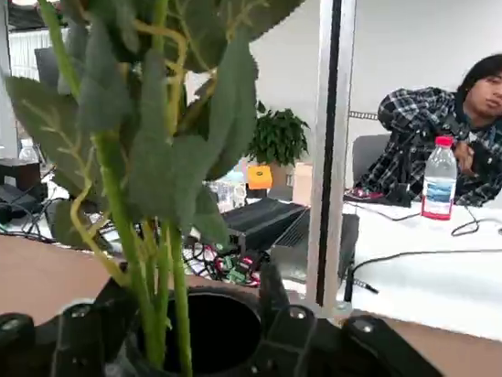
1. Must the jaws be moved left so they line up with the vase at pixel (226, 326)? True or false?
False.
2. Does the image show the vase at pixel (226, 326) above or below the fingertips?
Below.
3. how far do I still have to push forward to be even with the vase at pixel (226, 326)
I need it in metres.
0.016 metres.
